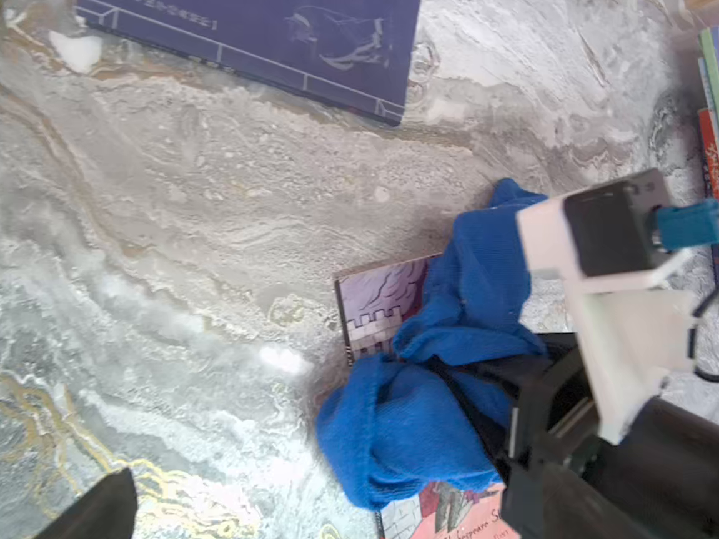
viewer distance to the worktop at (164, 275) (inches): 8.2
camera-to-book at (450, 534) distance (inches): 11.5
farthest of the cloth at (411, 424) and the spot at (535, 450): cloth at (411, 424)
